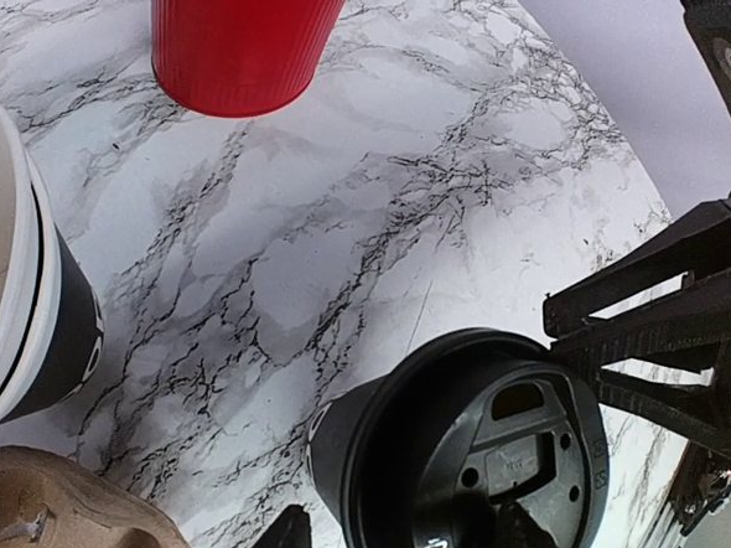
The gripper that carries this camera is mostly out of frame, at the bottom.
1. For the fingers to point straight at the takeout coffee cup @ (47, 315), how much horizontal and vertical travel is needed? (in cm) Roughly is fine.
left: 8 centimetres, then up: 6 centimetres
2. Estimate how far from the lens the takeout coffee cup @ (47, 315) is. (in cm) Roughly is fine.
7 centimetres
